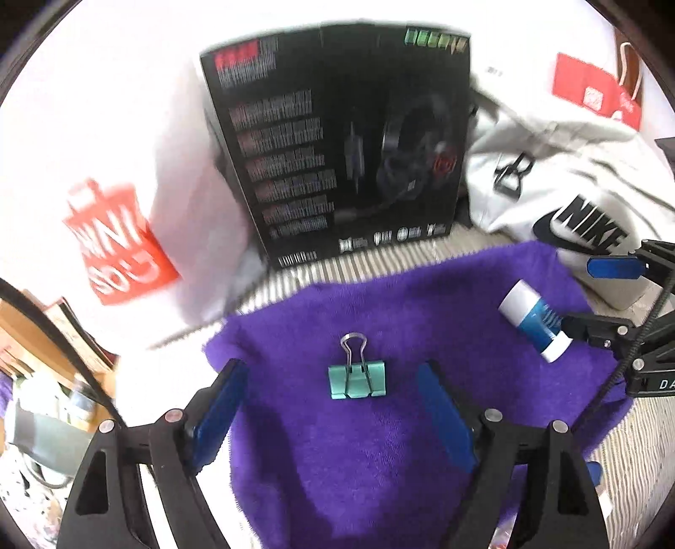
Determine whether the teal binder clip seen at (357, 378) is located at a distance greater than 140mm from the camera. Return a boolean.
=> True
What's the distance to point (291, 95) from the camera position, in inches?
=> It's about 5.6in away.
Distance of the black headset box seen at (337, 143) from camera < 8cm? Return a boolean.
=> False
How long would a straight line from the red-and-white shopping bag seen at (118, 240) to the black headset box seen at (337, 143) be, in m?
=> Best guess: 0.176m.
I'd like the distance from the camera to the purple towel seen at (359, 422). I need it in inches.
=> Roughly 6.9in.
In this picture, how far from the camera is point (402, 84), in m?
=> About 0.146m.
